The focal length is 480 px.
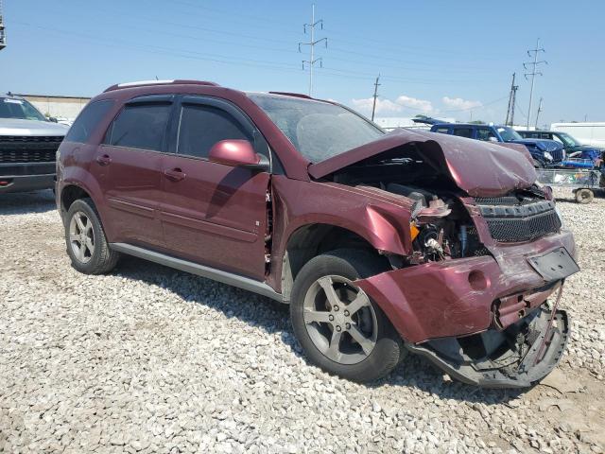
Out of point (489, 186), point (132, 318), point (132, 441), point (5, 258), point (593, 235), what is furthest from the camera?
point (593, 235)

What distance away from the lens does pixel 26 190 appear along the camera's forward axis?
8.32 metres

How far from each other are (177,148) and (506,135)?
13.6 meters

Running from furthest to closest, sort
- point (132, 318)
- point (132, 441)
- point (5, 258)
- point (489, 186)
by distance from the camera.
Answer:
point (5, 258), point (132, 318), point (489, 186), point (132, 441)

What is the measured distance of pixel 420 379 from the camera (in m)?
3.12

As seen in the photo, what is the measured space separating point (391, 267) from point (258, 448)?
123cm

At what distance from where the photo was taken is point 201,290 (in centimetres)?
455

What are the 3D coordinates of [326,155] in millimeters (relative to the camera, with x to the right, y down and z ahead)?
(177, -524, 3486)

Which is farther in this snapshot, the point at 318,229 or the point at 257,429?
the point at 318,229

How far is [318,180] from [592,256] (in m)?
4.85

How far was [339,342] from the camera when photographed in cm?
305

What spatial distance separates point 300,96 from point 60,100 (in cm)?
6164

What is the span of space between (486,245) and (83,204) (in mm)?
3974

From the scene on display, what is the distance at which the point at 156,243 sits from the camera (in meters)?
4.23

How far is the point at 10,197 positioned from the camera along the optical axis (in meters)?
10.2

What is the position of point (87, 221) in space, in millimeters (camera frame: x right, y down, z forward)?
(-2240, -54, 4949)

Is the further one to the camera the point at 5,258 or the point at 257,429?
the point at 5,258

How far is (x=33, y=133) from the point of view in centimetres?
820

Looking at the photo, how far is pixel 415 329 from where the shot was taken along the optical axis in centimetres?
263

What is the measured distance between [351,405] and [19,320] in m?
2.82

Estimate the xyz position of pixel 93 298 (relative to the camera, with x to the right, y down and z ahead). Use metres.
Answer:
(-1.93, 0.66, 4.39)

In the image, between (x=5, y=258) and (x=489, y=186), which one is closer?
(x=489, y=186)

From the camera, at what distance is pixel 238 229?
3496 mm
